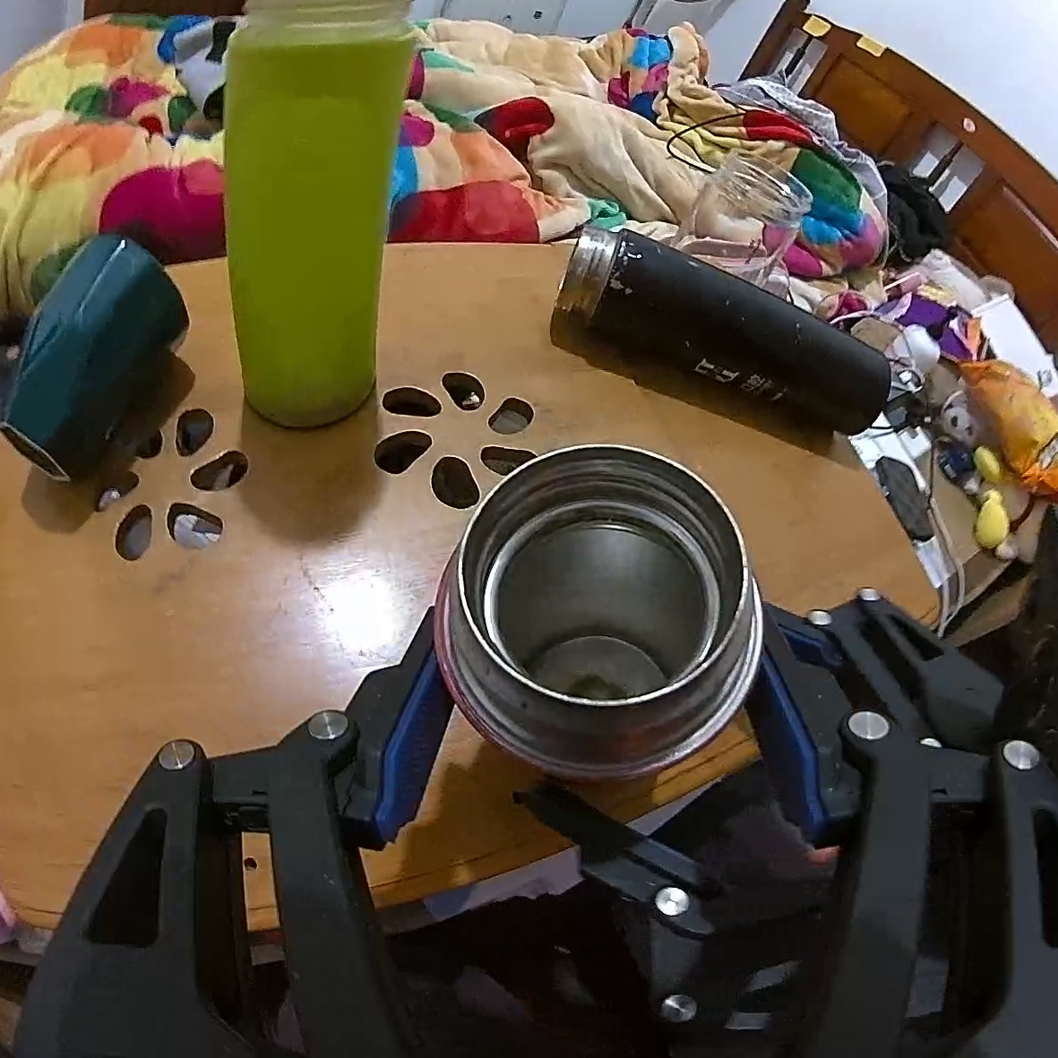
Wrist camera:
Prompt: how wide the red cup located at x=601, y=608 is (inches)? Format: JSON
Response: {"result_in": 2.4}

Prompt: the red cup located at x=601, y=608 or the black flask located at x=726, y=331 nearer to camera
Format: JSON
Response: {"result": "red cup"}

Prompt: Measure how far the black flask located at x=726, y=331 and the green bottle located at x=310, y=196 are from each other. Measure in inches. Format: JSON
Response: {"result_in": 8.7}

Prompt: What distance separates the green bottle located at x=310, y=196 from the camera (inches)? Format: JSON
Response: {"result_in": 5.3}

